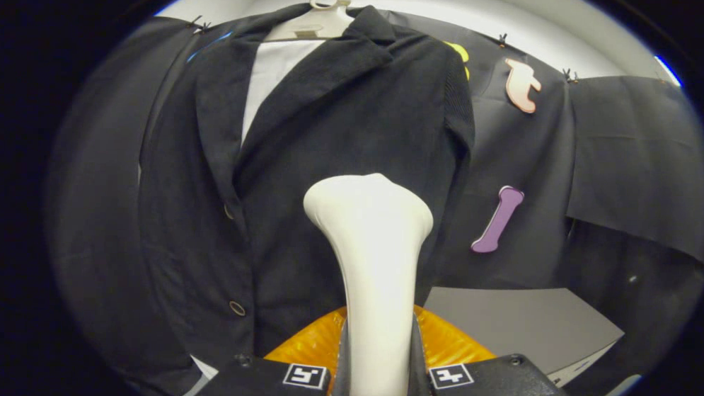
Q: Give me the depth of the dark jacket at (342,142). A rough figure will do. If it isn't there, say "skip".
A: 0.20 metres
Q: Range to the point at (279,351)? A rough figure will do.
A: 0.08 metres
Q: Quick one: depth of the point at (294,343)? A rough figure will do.
A: 0.09 metres
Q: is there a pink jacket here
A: no
